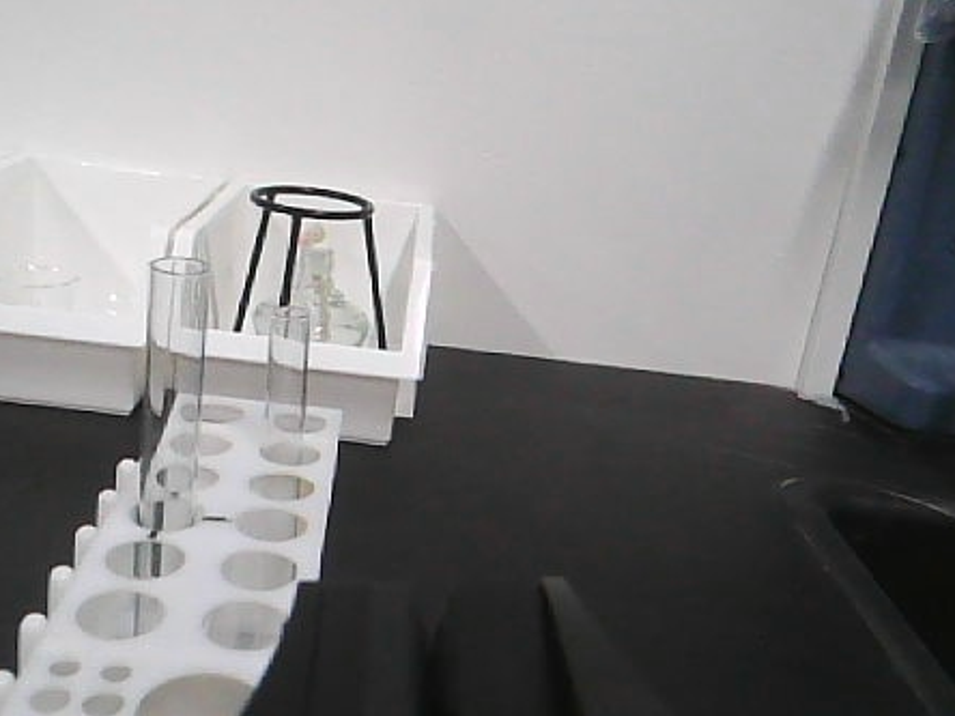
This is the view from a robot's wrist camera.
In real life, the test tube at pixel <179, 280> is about 3.3 inches long.
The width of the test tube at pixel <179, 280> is 0.7 inches.
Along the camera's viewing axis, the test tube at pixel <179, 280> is 12.2 inches out.
